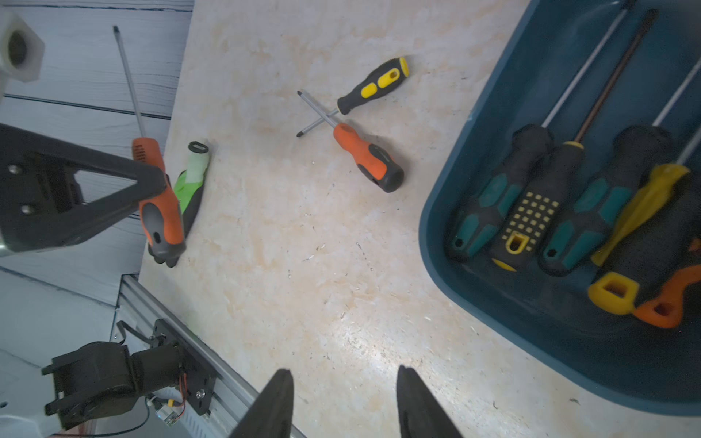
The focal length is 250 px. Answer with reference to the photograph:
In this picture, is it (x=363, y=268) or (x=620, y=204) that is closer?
(x=620, y=204)

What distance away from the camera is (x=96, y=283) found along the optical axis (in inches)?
23.46

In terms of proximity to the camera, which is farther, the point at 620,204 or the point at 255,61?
the point at 255,61

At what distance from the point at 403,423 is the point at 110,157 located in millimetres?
220

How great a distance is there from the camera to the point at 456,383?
0.21 meters

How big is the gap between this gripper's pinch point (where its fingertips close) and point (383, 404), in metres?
0.19

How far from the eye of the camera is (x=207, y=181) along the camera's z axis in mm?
436

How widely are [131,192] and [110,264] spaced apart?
60.2 centimetres

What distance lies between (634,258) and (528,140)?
91mm

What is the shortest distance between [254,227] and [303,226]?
0.09 m

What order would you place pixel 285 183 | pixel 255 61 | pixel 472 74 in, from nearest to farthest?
pixel 472 74 < pixel 285 183 < pixel 255 61

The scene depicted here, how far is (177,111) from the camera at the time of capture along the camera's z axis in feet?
1.68

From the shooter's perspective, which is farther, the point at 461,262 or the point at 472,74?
the point at 472,74

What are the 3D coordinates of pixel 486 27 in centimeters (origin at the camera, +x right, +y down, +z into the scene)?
(12.9, -17.5, 22.5)

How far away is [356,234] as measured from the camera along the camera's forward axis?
0.910 ft

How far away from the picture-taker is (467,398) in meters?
0.21

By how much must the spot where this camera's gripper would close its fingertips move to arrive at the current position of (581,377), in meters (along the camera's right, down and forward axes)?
(0.122, 0.020, 0.032)

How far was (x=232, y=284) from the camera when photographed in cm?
38.3

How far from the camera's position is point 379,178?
239mm

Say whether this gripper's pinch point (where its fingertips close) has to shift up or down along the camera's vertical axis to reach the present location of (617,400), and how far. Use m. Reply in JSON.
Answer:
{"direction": "down", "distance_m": 0.027}

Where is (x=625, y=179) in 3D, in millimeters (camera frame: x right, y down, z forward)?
(174, -31, 152)

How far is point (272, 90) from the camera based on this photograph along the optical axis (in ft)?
1.20

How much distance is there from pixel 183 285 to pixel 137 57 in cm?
50.3

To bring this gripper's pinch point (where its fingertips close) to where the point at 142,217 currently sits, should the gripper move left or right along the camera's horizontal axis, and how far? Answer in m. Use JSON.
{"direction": "left", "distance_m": 0.150}

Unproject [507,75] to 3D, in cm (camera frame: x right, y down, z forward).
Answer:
(10.9, -9.8, 16.5)

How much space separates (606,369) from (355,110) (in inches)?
11.43

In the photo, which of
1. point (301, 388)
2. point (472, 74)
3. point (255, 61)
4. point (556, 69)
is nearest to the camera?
point (556, 69)
